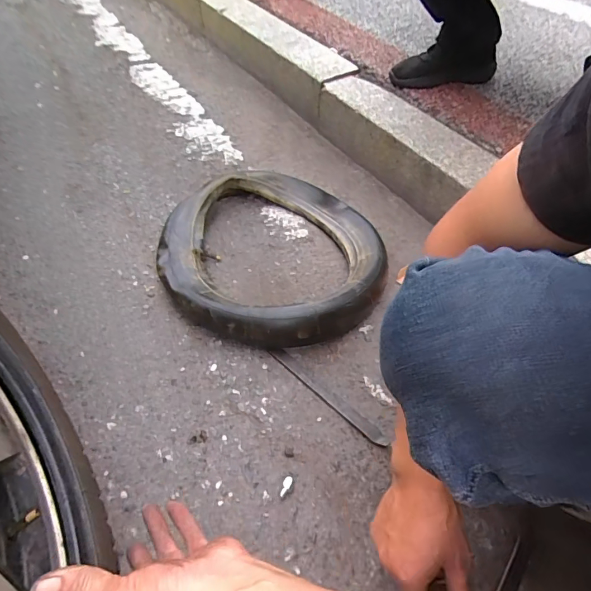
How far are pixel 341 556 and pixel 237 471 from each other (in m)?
0.157

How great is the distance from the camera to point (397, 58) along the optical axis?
1.065 meters

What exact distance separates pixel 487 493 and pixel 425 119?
81.5 centimetres

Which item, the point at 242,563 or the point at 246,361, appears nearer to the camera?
the point at 242,563

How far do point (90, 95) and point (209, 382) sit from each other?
1.034 meters

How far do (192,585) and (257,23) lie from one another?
4.577 ft

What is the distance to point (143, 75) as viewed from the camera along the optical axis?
128.2 centimetres

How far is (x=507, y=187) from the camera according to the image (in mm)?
310

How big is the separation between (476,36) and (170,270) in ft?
2.670

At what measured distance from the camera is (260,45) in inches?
45.94

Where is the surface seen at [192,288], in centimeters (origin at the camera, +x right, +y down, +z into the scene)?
(-16.4, -1.1, 65.1)

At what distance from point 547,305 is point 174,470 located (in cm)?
47.0

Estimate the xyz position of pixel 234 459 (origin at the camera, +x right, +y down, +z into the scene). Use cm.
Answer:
(-8.0, 21.4, 53.2)

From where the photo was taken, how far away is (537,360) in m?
0.197

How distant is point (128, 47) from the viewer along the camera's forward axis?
142.3 cm

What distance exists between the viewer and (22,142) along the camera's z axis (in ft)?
3.322

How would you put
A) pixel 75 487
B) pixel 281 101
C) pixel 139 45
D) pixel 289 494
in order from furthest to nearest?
pixel 139 45
pixel 281 101
pixel 289 494
pixel 75 487

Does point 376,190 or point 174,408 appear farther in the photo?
point 376,190

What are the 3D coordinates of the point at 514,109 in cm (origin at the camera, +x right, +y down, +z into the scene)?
(47.6, -40.5, 88.7)

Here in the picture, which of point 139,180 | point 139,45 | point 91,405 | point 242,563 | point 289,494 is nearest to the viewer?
point 242,563

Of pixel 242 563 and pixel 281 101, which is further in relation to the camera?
pixel 281 101

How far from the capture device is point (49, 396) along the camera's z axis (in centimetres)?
38.0

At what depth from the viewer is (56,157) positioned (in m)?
0.976
